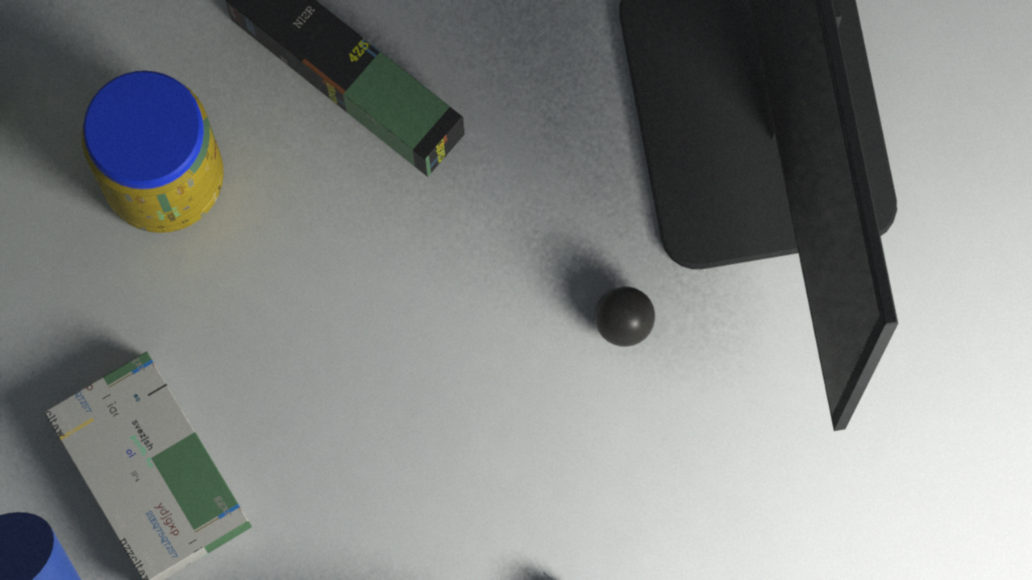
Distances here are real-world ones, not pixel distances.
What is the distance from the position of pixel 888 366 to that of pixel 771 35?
0.284 metres

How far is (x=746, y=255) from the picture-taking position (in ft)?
7.407

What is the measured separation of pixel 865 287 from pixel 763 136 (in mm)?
428

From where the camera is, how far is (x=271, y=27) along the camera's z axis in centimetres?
226.1

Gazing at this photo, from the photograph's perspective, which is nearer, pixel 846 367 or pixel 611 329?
pixel 846 367

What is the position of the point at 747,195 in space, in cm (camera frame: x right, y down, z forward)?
(16.5, -6.7, 226.8)

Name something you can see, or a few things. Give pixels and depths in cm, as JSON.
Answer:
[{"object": "jar", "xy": [152, 151], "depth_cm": 215.8}]

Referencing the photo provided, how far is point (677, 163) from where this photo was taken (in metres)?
2.274

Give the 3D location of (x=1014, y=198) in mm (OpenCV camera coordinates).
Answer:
(356, -65, 2277)

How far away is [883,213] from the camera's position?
7.428ft

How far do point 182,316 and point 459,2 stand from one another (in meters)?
0.305

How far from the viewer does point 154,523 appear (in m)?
2.199

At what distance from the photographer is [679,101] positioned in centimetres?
228.4

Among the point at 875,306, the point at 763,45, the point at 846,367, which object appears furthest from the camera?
the point at 763,45

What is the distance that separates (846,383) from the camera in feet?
6.625

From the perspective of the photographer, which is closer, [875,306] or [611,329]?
[875,306]

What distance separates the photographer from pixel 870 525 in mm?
2222

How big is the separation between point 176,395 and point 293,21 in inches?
10.94
